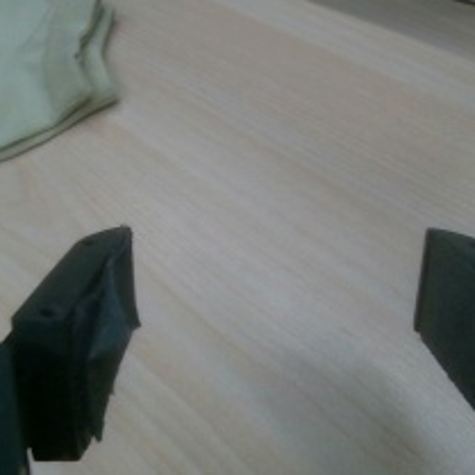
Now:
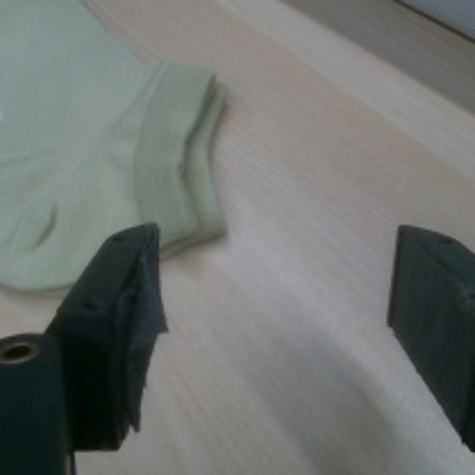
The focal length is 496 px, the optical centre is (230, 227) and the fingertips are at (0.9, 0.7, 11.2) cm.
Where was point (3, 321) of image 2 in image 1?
out of view
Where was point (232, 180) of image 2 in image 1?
[123, 69]
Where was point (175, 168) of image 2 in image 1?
[73, 57]
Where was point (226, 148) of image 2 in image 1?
[117, 50]
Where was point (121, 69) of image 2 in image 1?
[27, 8]
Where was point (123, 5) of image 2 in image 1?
out of view
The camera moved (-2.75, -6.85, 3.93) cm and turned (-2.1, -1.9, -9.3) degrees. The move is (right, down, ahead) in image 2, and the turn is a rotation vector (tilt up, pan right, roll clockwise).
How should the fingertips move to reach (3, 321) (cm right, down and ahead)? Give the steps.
Match in image 1: out of view, so can't triangulate
Depth by eye ≈ 15.0 cm
Right of the camera = (x − centre x) × depth ÷ focal length = (3 − 230) × 15.0 ÷ 496 = -6.9 cm
Down from the camera = (y − centre y) × depth ÷ focal length = (321 − 227) × 15.0 ÷ 496 = 2.8 cm
From the fingertips = (right, down, depth) − fingertips = (-6.9, 2.8, 15.0) − (0.9, 0.7, 11.2) = (-7.8, 2.1, 3.8) cm
Between the fingers? no
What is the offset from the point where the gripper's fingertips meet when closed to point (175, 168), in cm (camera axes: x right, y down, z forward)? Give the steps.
Match in image 1: (73, 57)
Lens distortion: small
With the camera's turn undone = (73, 57) rotated by (2.1, 1.9, 9.3) degrees = (120, 16)
Parallax in y = 16 − 168 = -152 px
Pixels from centre = 16 − 227 = -211 px
Depth = (focal length × move down − pixels from centre × move ahead) ÷ parallax = (496 × (-6.85) − (-211) × 3.93) ÷ (-152) = (-3397.6 − (-829.23)) ÷ (-152) = -2568.37 ÷ (-152) = 16.9 cm
Right of the camera = (x − centre x) × depth ÷ focal length = (175 − 230) × 16.9 ÷ 496 = -1.9 cm
Down from the camera = (y − centre y) × depth ÷ focal length = (168 − 227) × 16.9 ÷ 496 = -2.0 cm
From the fingertips = (right, down, depth) − fingertips = (-1.9, -2.0, 16.9) − (0.9, 0.7, 11.2) = (-2.8, -2.7, 5.7) cm
Between the fingers? no
